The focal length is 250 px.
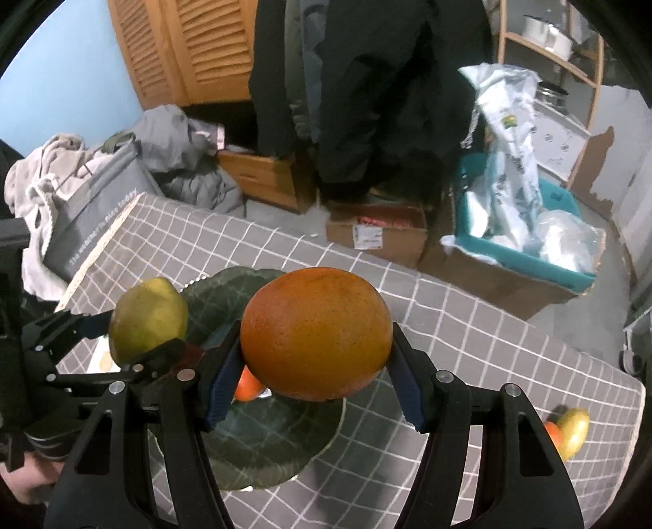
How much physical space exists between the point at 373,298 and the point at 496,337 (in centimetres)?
25.0

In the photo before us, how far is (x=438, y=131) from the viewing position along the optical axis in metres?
0.391

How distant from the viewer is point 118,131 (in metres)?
0.720

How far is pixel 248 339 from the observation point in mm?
86

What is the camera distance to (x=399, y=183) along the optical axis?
75.8 centimetres

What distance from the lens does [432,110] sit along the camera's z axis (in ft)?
1.226

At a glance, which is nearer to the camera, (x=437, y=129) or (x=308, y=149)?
(x=437, y=129)

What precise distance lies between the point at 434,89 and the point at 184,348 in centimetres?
52.3

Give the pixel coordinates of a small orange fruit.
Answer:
[248, 386]

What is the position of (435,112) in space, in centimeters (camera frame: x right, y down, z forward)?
(22.5, -28.4, 37.0)

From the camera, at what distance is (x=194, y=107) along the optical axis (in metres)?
0.712

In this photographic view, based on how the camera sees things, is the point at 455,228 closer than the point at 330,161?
Yes

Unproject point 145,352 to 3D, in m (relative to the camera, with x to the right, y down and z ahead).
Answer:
(-0.109, 0.057, 0.127)

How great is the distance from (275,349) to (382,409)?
185 millimetres

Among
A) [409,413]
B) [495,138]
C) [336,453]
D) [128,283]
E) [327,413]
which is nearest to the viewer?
[409,413]

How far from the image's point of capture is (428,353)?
0.757 ft

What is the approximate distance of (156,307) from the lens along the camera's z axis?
15.0 centimetres
